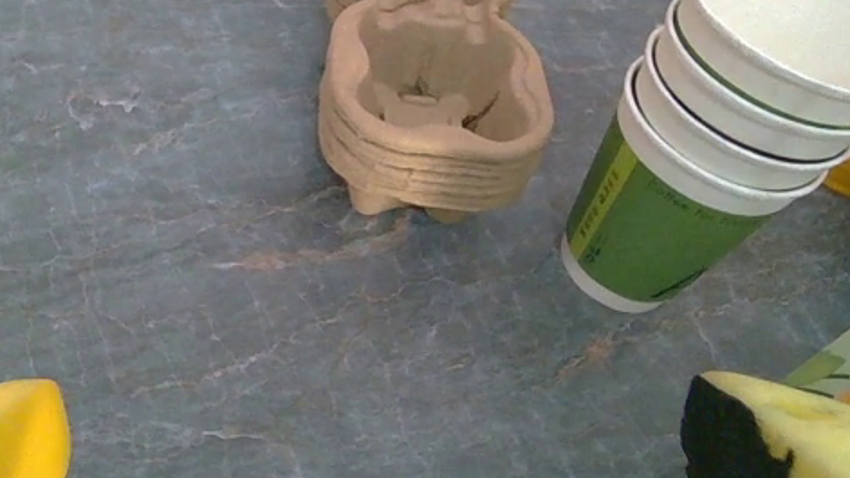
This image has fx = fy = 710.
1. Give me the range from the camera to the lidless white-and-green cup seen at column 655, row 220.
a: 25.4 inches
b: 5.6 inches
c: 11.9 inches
c
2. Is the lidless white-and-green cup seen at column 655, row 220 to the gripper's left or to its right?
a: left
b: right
b
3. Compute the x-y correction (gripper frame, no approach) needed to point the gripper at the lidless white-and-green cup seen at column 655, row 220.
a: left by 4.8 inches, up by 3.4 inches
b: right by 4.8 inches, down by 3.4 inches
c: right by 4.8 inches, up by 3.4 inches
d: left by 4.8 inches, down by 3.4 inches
b
